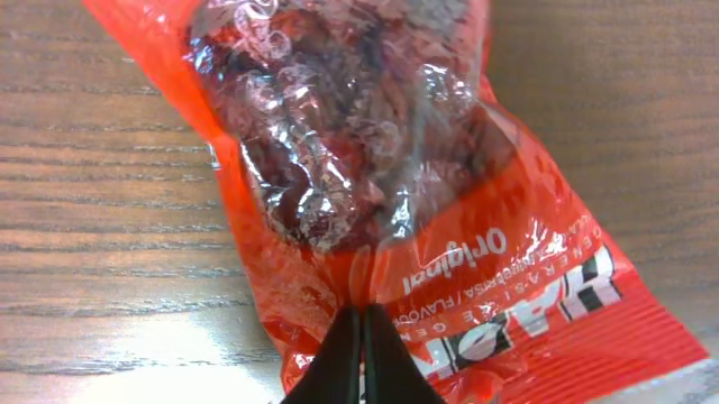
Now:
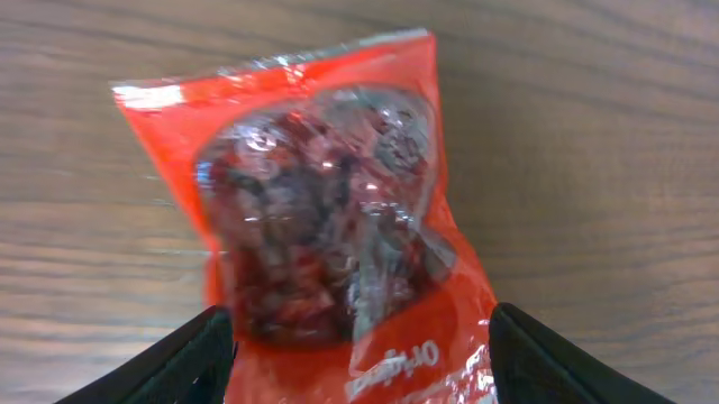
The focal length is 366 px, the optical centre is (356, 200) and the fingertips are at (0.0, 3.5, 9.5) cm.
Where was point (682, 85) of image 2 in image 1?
out of view
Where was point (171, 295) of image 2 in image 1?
[171, 197]
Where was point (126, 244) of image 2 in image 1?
[108, 139]
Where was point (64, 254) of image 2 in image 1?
[35, 153]
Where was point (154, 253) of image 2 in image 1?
[144, 149]
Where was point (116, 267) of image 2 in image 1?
[100, 167]
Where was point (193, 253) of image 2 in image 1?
[192, 148]
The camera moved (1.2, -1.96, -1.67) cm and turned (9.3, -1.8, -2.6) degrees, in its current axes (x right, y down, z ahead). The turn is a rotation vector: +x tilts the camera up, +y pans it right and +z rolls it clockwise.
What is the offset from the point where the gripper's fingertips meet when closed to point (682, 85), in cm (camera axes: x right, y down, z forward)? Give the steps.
Same point in image 1: out of view, so can't triangulate
Depth: about 17.8 cm
Right of the camera: about 16.1 cm
Down from the camera: about -5.6 cm
From the fingertips = (right, down, depth) - fingertips = (16.1, -5.6, 17.8) - (0.0, 3.5, 9.5) = (16.1, -9.1, 8.3) cm
Between the fingers? no
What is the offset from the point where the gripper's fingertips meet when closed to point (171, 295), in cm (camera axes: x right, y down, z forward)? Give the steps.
Same point in image 1: (171, 197)
Lens distortion: small
Without the rotation = (171, 197) rotated by (-9.3, 1.8, 2.6) degrees = (182, 248)
Parallax in y = 248 - 295 = -47 px
Pixels from centre = 248 - 200 = 48 px
Depth = (focal length * move down - pixels from centre * move ahead) / parallax = (366 * (-1.96) - 48 * (-1.67)) / (-47) = (-717.36 - (-80.16)) / (-47) = -637.2 / (-47) = 13.6 cm
Right of the camera = (x - centre x) * depth / focal length = (171 - 356) * 13.6 / 366 = -6.9 cm
Down from the camera = (y - centre y) * depth / focal length = (295 - 200) * 13.6 / 366 = 3.5 cm
From the fingertips = (right, down, depth) - fingertips = (-6.9, 3.5, 13.6) - (0.0, 3.5, 9.5) = (-6.9, 0.0, 4.1) cm
Between the fingers? no
